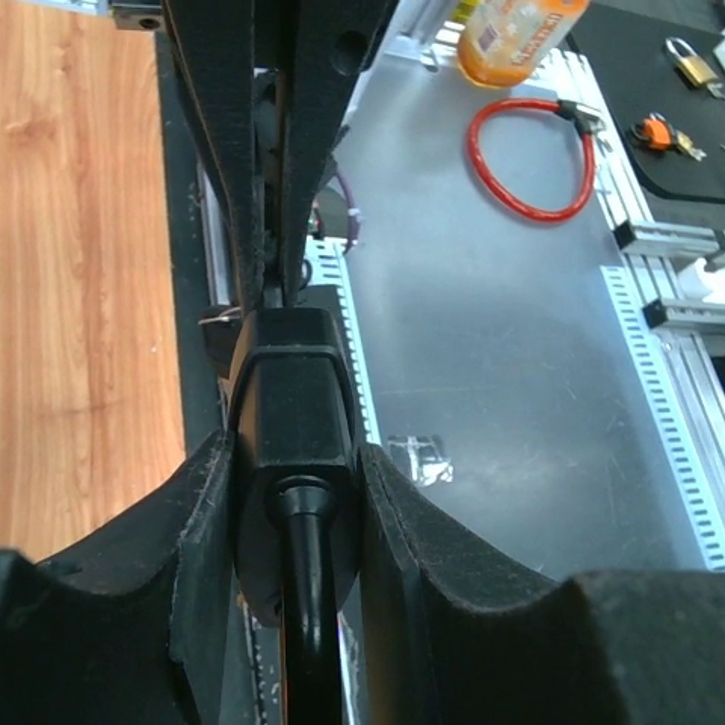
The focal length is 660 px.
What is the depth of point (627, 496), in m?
0.635
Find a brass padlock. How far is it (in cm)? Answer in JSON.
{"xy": [698, 74], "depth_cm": 105.8}
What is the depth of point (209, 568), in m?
0.088
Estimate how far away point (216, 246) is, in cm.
58.3
